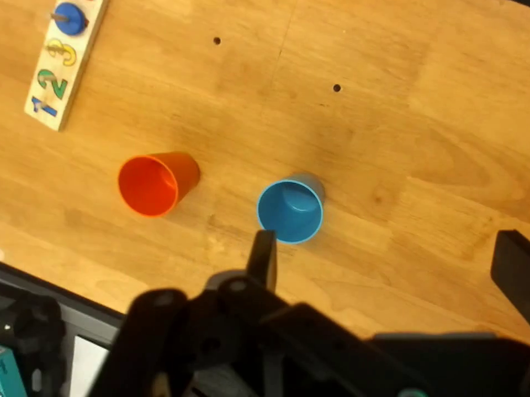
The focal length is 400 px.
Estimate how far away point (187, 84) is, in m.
0.53
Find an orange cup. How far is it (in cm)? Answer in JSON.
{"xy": [158, 177], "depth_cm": 55.5}
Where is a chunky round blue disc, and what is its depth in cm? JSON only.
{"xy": [72, 26], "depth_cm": 51.5}
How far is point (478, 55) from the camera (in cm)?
46.0
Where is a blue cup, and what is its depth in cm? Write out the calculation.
Location: (290, 202)
Edges: (256, 208), (322, 208)
Size in the image = 322 - 256 = 66 px
Real size ≈ 8.8 cm
Depth = focal length · real size / size in the image = 400 · 8.8 / 66 = 53.3 cm
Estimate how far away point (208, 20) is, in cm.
50.1
